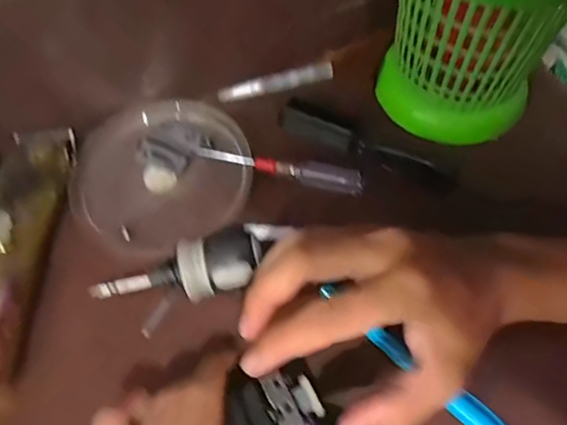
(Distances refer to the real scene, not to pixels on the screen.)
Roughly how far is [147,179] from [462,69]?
236 millimetres

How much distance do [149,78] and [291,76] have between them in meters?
0.12

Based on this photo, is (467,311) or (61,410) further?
(61,410)

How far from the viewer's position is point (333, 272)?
209mm

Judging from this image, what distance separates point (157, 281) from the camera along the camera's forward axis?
11.22 inches

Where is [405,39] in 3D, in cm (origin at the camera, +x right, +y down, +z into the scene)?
(8.5, -12.0, 31.4)

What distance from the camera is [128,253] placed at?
0.32 metres

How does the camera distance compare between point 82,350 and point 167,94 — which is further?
point 167,94

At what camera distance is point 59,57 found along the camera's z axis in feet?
1.02

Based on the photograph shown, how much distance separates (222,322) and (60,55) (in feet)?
0.70

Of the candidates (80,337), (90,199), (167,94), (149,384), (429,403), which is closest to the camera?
(429,403)

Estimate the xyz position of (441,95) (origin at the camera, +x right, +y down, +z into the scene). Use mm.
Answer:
(113, -84, 325)

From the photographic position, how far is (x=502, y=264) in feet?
0.78

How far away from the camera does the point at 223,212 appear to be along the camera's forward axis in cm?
33.3

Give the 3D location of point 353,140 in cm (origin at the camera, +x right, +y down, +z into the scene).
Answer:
(5.2, -5.3, 33.5)

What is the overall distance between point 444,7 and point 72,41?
0.791 ft

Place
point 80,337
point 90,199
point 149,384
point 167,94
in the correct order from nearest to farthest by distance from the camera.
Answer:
point 149,384, point 80,337, point 90,199, point 167,94

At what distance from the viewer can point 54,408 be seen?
0.925ft

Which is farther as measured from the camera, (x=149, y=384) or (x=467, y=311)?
(x=149, y=384)

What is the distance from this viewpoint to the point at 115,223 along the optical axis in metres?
0.33

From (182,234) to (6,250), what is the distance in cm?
11.1

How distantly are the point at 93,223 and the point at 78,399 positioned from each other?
0.385ft

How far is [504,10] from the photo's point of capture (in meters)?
0.25
